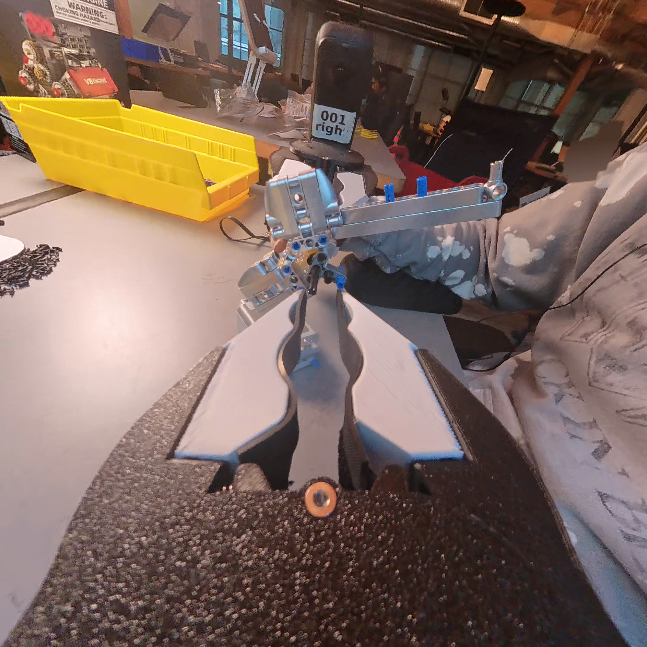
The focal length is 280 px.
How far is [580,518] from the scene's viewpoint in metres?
0.18

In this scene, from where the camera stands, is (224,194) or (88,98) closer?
(224,194)

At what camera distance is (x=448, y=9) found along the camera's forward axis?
4555 millimetres

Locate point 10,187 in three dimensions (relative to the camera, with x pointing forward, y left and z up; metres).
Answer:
(0.410, 0.459, 0.200)

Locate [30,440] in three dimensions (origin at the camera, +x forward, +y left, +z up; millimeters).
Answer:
(176, 184, -74)

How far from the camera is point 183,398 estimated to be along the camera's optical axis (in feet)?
0.25

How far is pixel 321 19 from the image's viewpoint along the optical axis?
4.83 meters

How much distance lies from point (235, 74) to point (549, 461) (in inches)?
193.40

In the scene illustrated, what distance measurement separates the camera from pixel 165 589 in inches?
1.63

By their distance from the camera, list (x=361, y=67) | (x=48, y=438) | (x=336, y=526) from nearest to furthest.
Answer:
(x=336, y=526) → (x=48, y=438) → (x=361, y=67)

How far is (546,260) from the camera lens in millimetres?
332

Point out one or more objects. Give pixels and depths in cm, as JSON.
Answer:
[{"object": "grey table", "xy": [103, 333], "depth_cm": 24.8}, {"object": "small grey block", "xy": [245, 313], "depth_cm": 25.1}]

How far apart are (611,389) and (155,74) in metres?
1.14

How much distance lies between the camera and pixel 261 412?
73 millimetres

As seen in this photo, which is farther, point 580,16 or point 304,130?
point 580,16

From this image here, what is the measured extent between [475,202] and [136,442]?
159mm

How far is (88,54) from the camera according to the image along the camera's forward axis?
1.568ft

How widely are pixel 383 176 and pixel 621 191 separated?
1.450 feet
